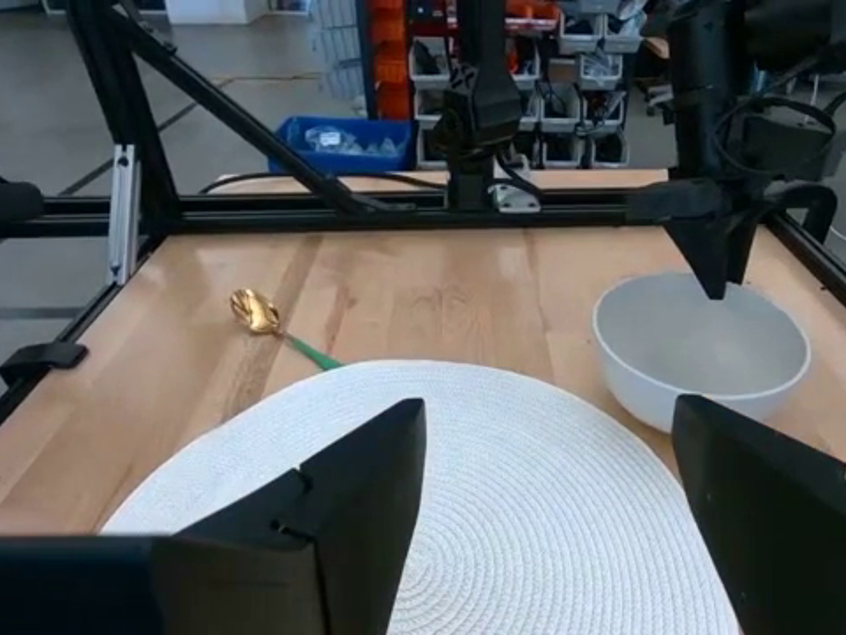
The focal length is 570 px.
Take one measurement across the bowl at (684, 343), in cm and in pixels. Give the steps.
True span ≈ 14.7 cm
Opposite edges: (601, 359), (804, 336)
Span in pixels = √((804 - 601)² + (359 - 336)²) = 204 px
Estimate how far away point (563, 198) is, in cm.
70.8
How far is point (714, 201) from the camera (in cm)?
38.3
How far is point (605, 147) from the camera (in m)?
2.248
